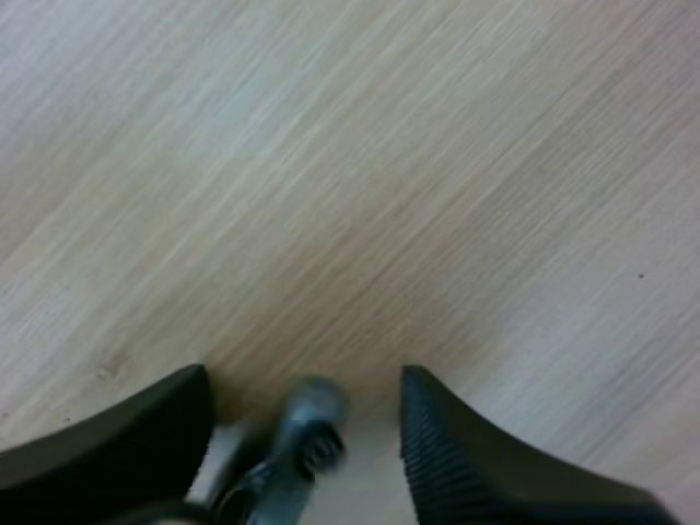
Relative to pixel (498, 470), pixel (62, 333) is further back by 0.053 m.
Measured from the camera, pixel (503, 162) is 0.117 m away.
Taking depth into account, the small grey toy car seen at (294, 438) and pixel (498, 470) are 0.065 m apart.
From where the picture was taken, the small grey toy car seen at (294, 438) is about 0.117 m away.
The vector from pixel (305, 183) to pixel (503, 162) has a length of 0.055 m.
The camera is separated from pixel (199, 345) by 0.121 m.
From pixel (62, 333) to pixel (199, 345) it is 0.040 m.
